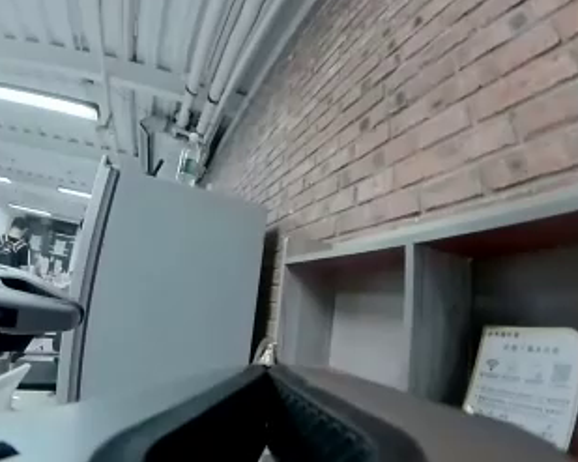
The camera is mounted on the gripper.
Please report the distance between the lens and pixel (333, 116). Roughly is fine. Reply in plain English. In this image, the depth of pixel (333, 116) is roughly 82 cm.
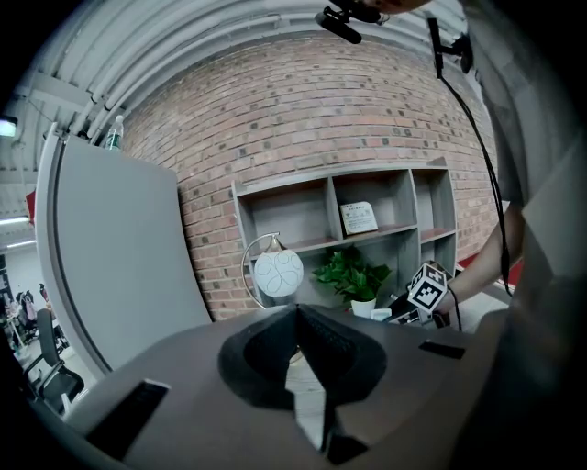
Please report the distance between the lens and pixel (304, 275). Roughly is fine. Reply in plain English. In this image, the depth of pixel (304, 275) is roughly 58 cm.
